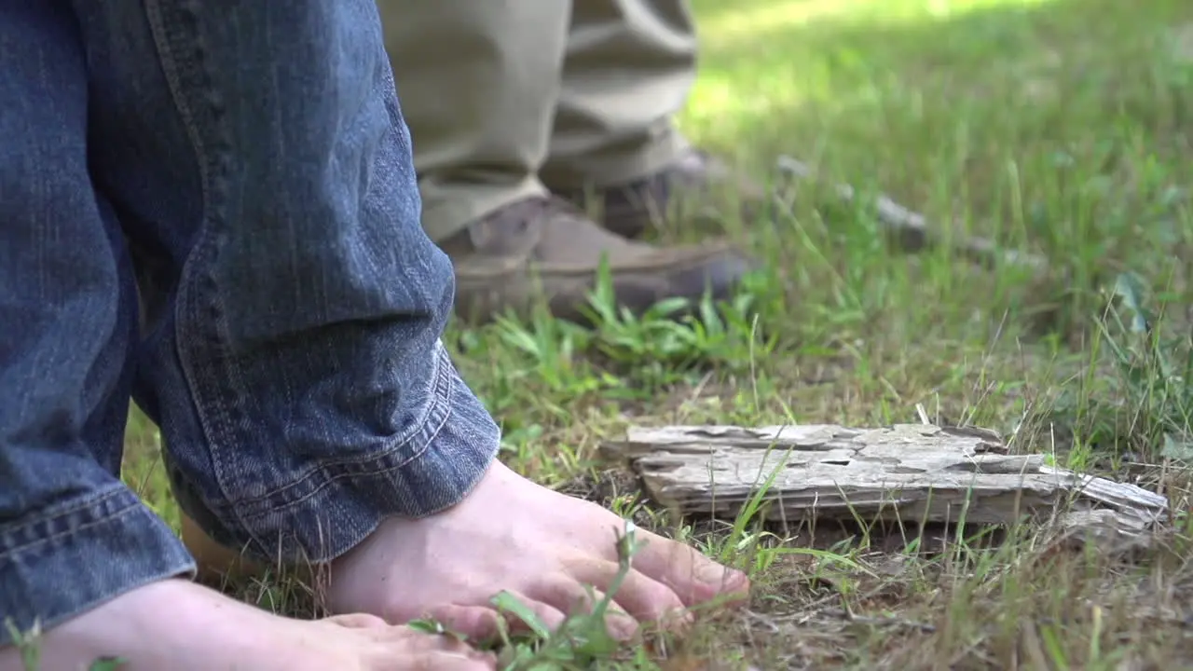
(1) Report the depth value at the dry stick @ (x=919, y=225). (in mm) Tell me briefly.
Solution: It's 1347 mm away.
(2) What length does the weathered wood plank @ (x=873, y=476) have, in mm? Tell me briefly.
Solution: 267 mm end to end.
